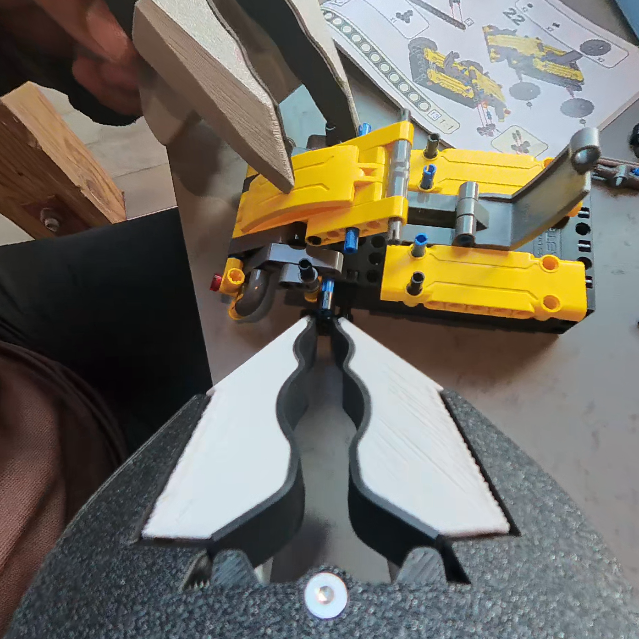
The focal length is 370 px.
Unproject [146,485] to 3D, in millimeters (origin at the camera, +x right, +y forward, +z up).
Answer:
(-33, 69, -33)

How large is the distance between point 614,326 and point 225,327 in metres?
0.17

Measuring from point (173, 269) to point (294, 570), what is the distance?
0.890 ft

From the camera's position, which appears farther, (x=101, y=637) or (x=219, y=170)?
(x=219, y=170)

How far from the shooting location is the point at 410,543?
0.06 meters

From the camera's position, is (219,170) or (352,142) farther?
(219,170)

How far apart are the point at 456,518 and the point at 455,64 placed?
248mm

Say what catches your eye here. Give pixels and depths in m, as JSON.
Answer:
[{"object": "vehicle", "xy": [475, 281], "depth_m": 0.138}]

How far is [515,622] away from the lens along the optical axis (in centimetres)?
4.4

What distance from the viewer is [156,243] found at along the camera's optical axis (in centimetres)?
34.1

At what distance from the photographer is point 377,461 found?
0.07 metres

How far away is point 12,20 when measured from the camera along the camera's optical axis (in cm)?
18.6

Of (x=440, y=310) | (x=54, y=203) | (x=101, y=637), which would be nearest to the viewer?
(x=101, y=637)

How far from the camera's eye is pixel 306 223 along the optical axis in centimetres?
15.2

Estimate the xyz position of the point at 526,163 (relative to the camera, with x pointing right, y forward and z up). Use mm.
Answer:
(86, 159, 63)

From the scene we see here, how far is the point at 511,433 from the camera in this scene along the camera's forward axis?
144 millimetres

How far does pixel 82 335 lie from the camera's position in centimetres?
30.7

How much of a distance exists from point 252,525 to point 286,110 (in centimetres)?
22.8
